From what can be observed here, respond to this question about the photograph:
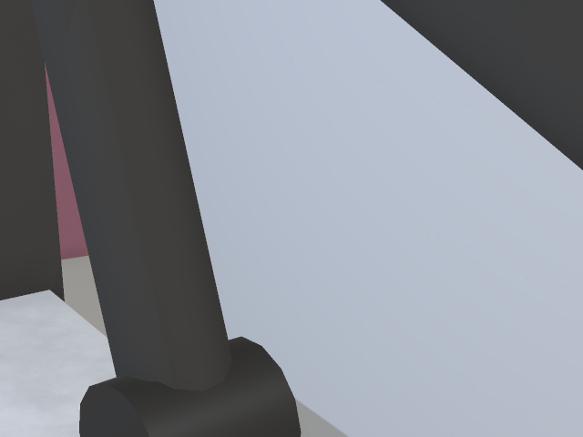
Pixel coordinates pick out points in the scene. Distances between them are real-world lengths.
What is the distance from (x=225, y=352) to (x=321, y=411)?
0.384 meters

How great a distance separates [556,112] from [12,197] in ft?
2.449

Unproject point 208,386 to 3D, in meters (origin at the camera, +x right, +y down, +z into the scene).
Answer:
(-0.035, 0.070, 0.529)

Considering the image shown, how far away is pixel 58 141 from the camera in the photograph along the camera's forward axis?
3.203m

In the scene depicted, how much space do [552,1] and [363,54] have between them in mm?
487

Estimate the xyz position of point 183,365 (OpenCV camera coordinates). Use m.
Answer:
(-0.045, 0.061, 0.525)

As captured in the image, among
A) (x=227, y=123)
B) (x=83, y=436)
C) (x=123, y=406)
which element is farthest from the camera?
(x=227, y=123)

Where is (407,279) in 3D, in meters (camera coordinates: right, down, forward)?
(0.072, 0.037, 0.786)

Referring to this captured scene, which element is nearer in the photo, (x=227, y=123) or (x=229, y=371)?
(x=229, y=371)

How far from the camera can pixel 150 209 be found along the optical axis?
520 millimetres

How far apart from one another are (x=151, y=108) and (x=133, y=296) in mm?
77

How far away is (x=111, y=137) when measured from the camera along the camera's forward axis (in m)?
0.517

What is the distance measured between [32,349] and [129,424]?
0.420 metres

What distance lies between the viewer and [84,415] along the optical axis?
54.8 centimetres

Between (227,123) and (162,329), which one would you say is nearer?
(162,329)

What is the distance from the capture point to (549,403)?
2.263 feet

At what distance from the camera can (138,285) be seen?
0.522 m

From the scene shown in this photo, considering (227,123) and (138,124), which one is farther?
(227,123)

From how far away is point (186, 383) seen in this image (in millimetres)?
526

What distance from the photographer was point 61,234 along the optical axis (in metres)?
3.275

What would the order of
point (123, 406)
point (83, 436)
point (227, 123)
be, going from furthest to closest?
1. point (227, 123)
2. point (83, 436)
3. point (123, 406)

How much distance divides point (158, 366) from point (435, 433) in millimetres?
312

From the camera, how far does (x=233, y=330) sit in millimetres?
1012
